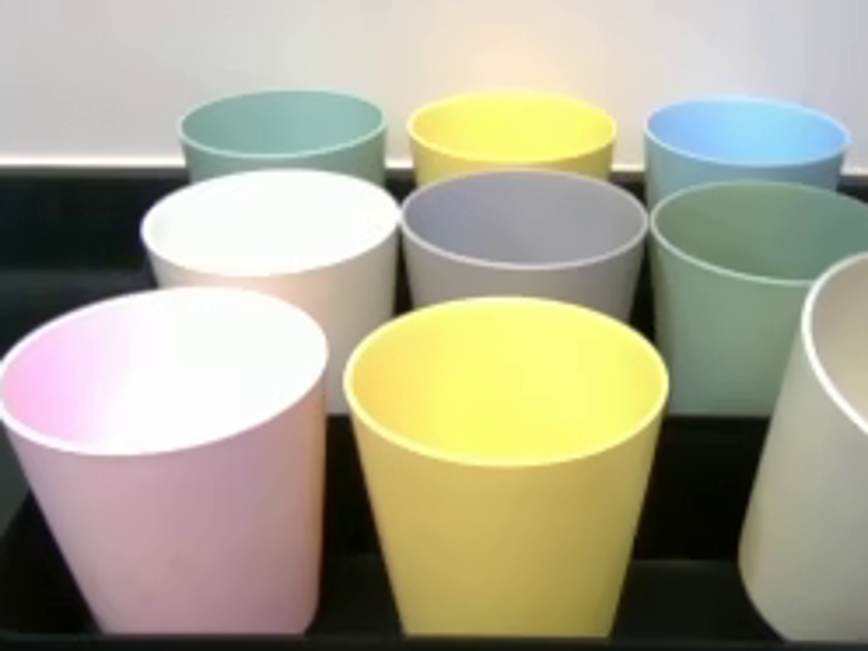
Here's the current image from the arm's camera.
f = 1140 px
Operator: Which way must the pink cup move to be centred horizontally in the photo, right or left?
Robot: Right
Operator: Is the pink cup narrow enough relative to a 40 mm gripper opening?
Robot: No
